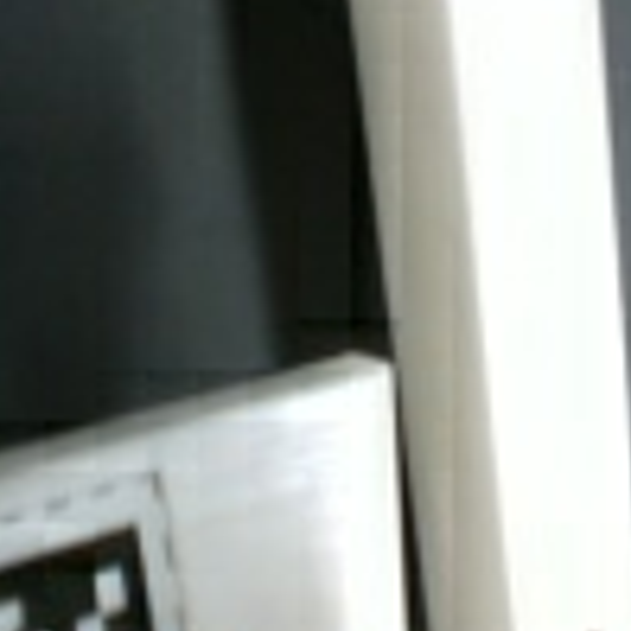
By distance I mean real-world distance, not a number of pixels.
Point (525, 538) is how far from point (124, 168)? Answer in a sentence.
It comes to 2.4 inches.
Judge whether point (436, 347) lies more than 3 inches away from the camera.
Yes
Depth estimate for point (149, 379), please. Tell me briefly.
About 5.7 inches.
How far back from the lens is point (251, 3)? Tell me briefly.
Depth: 5.5 inches.
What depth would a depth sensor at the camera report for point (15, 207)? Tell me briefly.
Around 5.2 inches.
